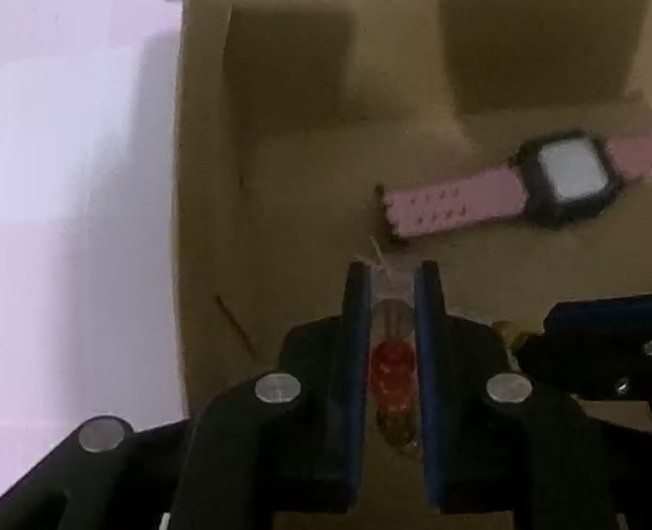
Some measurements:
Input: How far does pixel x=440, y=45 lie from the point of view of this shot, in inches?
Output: 8.6 in
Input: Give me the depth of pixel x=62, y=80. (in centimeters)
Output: 28.2 cm
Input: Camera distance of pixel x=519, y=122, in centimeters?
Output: 26.2 cm
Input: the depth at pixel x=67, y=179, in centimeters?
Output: 26.1 cm
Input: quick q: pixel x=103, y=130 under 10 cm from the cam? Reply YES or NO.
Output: NO
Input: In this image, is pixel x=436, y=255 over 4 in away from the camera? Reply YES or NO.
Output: YES
